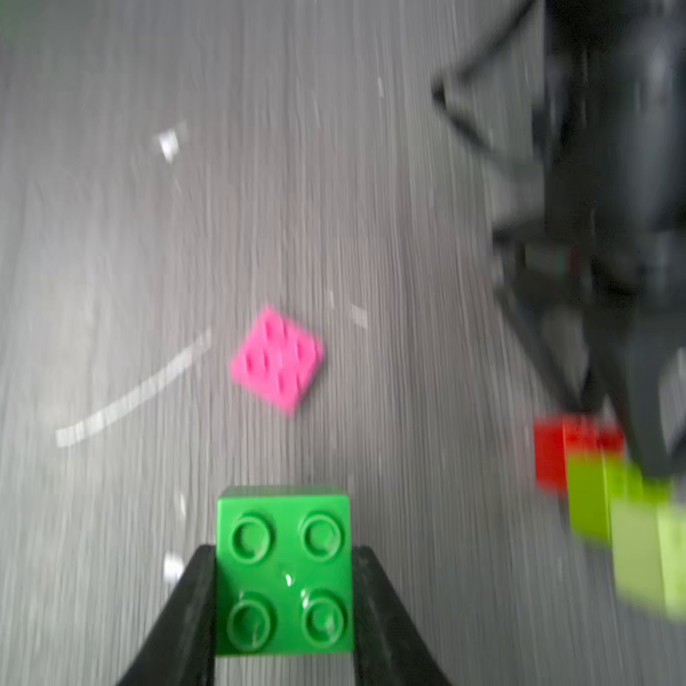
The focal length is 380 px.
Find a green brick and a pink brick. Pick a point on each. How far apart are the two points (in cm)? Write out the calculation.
Green brick: at (282, 516), depth ≈ 8.8 cm
Pink brick: at (277, 360), depth ≈ 16.6 cm
Offset across the image ≈ 3.1 cm
Depth offset = 16.6 - 8.8 = 7.8 cm
Total distance = √(offset across the image² + depth offset²) = √(3.1² + 7.8²) = 8.4 cm
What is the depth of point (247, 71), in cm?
21.1
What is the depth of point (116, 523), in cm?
16.4
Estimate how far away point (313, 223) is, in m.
0.201
